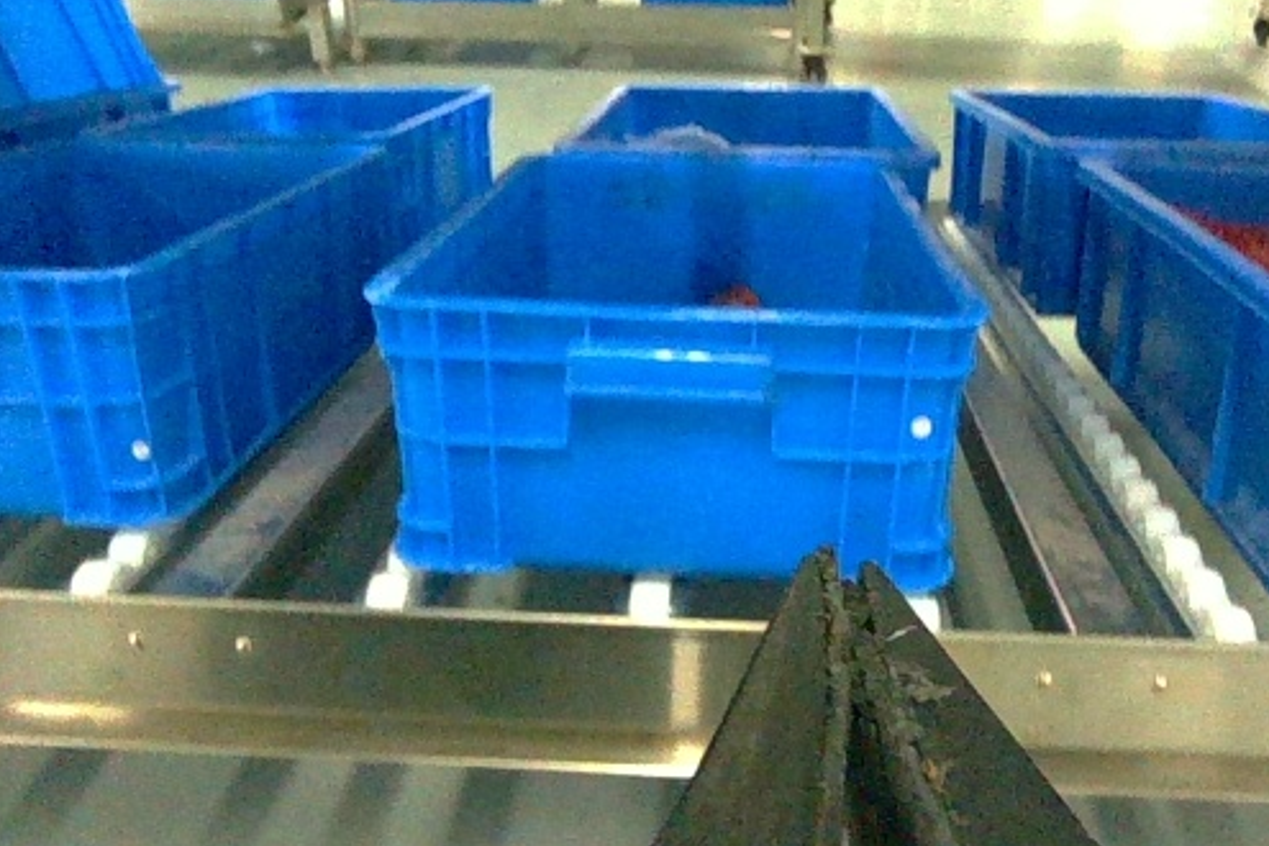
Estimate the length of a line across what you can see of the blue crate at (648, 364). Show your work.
Physical size ≈ 29.8 cm
Opposite edges: (385, 354), (964, 377)
Size in the image = √((964 − 385)² + (377 − 354)²) = 579 px
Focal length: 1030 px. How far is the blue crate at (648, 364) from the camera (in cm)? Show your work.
Distance = focal length × physical size / size in the image = 1030 × 29.8 / 579 = 53.0 cm
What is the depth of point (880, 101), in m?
1.26
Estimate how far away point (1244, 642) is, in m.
0.55
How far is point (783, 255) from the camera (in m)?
0.93
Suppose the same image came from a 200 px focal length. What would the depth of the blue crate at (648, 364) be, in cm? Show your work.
Distance = focal length × physical size / size in the image = 200 × 29.8 / 579 = 10.3 cm
